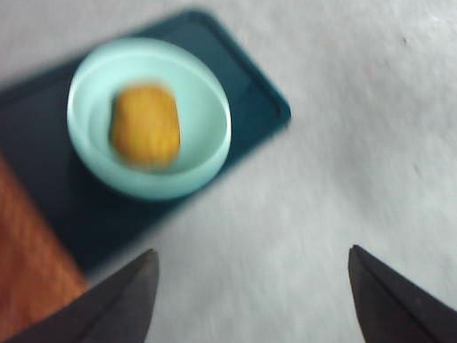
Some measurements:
(1) On the wrist camera, does the arm need to shift up or down to be pointed dead at the bowl at 126,61?
A) down
B) up
Solution: B
(2) Would moving the gripper 10 cm in its pointing direction leave it still before the bowl at 126,61?
A) No
B) Yes
Solution: B
(3) would 40 cm of forward travel leave the gripper short of the yellowish-brown fruit at 144,136
A) Yes
B) No
Solution: B
(4) Which way should the end effector shift to line up with the yellowish-brown fruit at 144,136, left or right?
A) right
B) left
Solution: B
(5) Left or right: which way must the jaws travel to line up with the bowl at 126,61?
A) right
B) left
Solution: B
